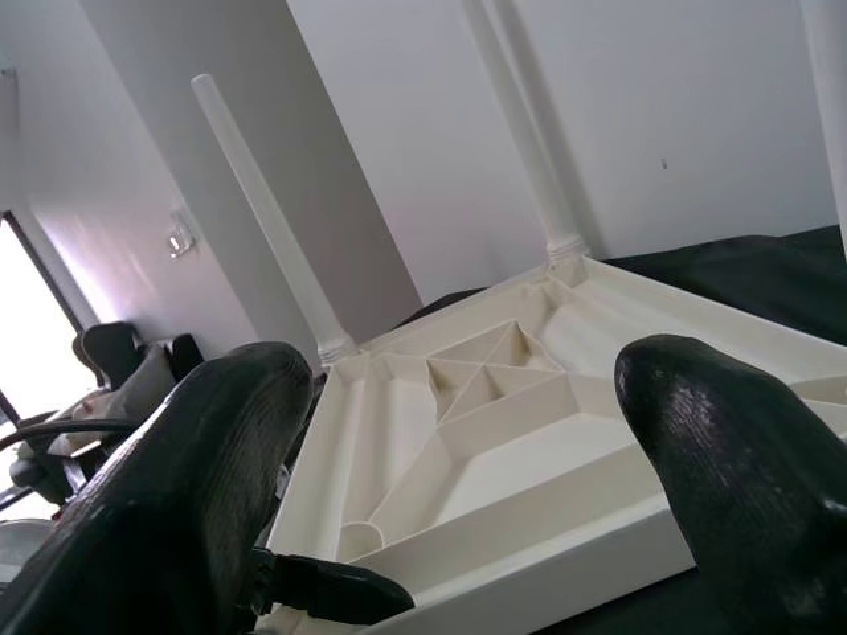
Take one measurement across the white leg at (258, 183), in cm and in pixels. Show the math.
Real size ≈ 32.8 cm
Endpoints: (206, 74), (340, 357)
Size in the image = √((340 - 206)² + (357 - 74)²) = 313 px
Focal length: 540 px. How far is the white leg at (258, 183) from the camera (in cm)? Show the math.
Distance = focal length · real size / size in the image = 540 · 32.8 / 313 = 56.6 cm
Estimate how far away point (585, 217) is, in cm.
68.4
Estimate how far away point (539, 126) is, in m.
0.68
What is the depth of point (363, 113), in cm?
87.2
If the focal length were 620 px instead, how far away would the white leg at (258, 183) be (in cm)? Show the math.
Distance = focal length · real size / size in the image = 620 · 32.8 / 313 = 65.0 cm
